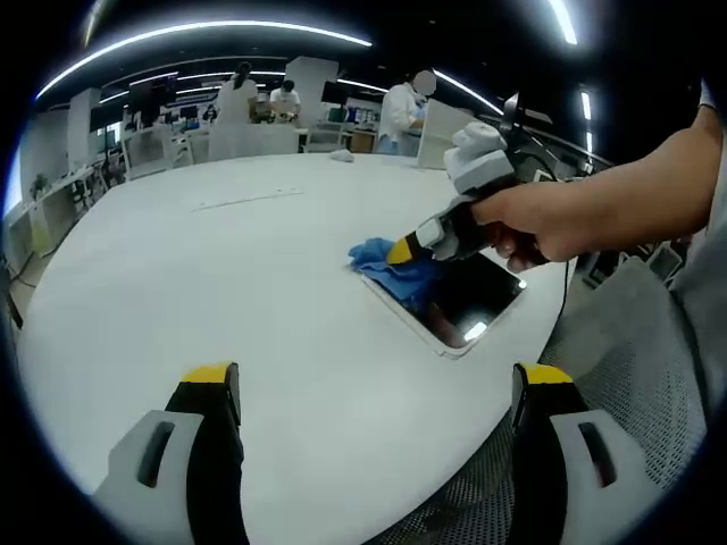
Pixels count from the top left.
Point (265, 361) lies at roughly 0.19 m from the camera.
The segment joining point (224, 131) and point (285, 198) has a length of 0.78 m.
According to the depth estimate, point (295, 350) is 0.21 m from the camera.
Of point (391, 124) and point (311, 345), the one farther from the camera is point (391, 124).
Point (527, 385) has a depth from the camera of 0.07 m.
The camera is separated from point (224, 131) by 0.85 m.
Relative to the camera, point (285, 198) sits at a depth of 0.53 m.
